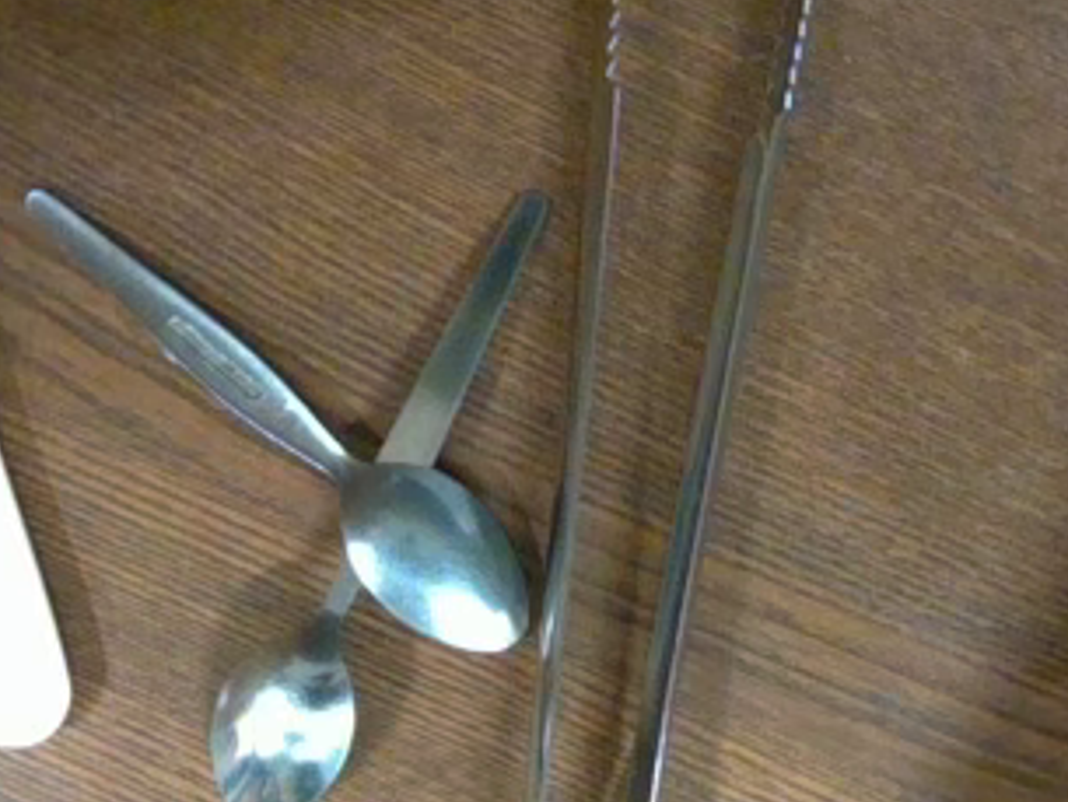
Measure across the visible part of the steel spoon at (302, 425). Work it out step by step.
Actual size ~ 10.9 cm
Edges: (137, 260), (516, 638)
Apparent size = sqrt((516 - 137)**2 + (638 - 260)**2) = 535 px
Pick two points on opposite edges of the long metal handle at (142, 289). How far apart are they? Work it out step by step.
Actual size ~ 8.6 cm
Edges: (33, 190), (343, 474)
Apparent size = sqrt((343 - 33)**2 + (474 - 190)**2) = 420 px
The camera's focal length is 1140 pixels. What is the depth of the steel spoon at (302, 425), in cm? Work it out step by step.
Depth = focal length * actual size / apparent size = 1140 * 10.9 / 535 = 23.2 cm
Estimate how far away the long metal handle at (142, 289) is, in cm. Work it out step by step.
Depth = focal length * actual size / apparent size = 1140 * 8.6 / 420 = 23.3 cm
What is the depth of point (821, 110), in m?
0.238
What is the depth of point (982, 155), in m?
0.239
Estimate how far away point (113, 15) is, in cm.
23.4
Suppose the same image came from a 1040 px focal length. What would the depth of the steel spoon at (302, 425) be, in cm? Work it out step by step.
Depth = focal length * actual size / apparent size = 1040 * 10.9 / 535 = 21.2 cm
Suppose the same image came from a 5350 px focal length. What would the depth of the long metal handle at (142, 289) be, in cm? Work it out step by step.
Depth = focal length * actual size / apparent size = 5350 * 8.6 / 420 = 109.5 cm
